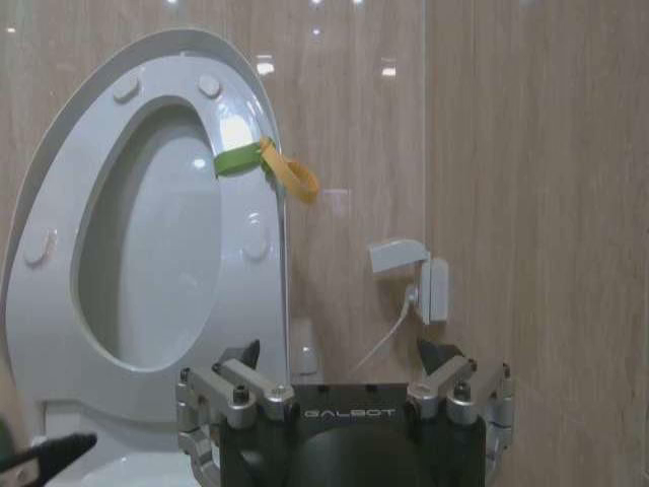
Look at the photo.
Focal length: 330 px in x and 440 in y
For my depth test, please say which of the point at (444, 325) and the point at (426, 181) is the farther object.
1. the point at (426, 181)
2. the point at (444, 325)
1.
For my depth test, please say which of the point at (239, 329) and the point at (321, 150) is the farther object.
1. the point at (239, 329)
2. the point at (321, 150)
2.
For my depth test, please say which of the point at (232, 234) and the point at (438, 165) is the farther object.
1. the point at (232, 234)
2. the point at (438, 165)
2.
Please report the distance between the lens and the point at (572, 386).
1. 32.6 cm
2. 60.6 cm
1.
